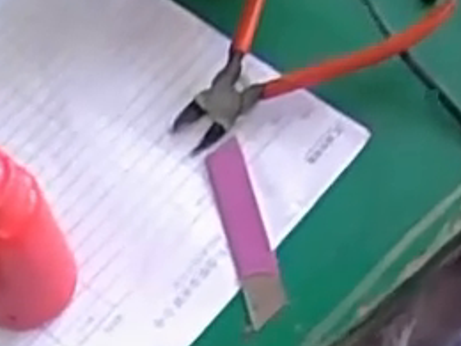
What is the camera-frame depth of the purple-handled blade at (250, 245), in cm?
52.0
